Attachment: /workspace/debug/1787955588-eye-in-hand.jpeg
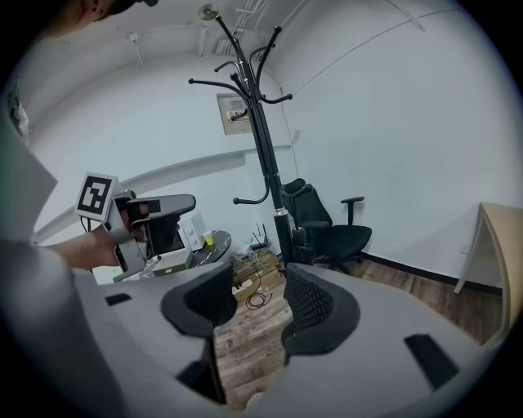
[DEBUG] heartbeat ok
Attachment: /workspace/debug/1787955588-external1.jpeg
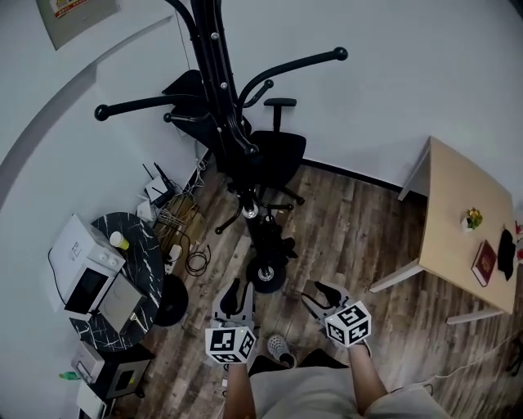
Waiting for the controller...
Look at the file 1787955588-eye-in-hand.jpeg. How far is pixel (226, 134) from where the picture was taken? 1.20 metres
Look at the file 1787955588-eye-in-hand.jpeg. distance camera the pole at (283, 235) 0.42 metres
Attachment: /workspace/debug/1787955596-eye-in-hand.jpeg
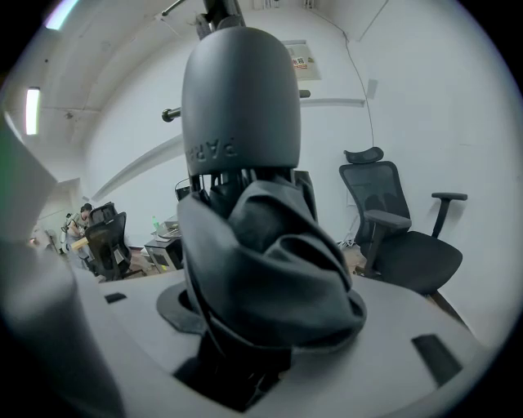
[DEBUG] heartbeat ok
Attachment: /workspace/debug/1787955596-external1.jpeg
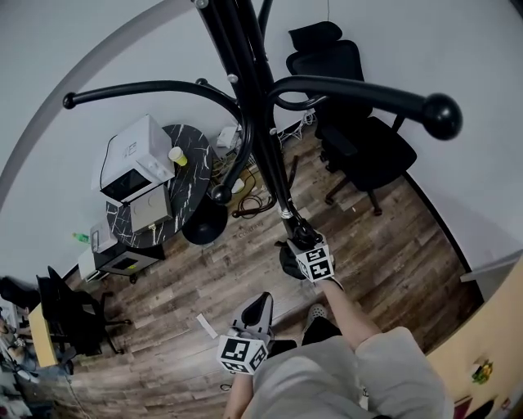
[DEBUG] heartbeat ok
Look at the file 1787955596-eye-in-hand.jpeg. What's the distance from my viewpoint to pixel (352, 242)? 1.10 metres
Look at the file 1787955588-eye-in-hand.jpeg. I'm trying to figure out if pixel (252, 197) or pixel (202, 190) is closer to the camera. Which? Pixel (202, 190)
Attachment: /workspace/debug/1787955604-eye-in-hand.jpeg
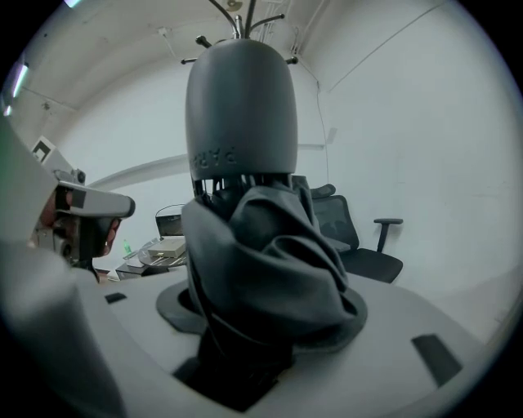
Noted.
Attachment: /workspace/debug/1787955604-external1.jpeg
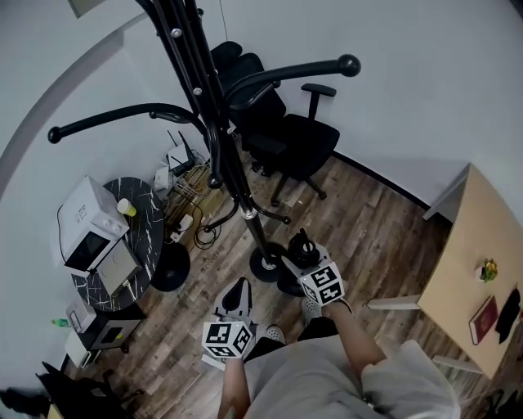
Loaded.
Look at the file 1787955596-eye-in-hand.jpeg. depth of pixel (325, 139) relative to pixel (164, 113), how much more 0.79 metres
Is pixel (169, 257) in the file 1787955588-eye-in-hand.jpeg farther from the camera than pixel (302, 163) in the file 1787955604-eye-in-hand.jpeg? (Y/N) N
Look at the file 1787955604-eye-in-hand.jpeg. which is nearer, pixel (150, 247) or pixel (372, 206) Pixel (150, 247)
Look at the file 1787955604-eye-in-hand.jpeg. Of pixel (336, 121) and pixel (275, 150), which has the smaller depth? Pixel (275, 150)
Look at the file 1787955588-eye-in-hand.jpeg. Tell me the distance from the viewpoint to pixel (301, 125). 1.33 metres
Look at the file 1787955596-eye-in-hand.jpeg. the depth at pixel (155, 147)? 1.07 metres
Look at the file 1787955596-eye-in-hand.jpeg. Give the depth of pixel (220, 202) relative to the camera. 0.06 metres
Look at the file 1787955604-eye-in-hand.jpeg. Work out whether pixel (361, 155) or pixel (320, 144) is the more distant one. Pixel (320, 144)
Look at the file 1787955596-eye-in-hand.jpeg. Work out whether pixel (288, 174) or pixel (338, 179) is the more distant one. Pixel (338, 179)
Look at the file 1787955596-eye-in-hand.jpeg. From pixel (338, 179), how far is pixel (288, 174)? 1.18 metres
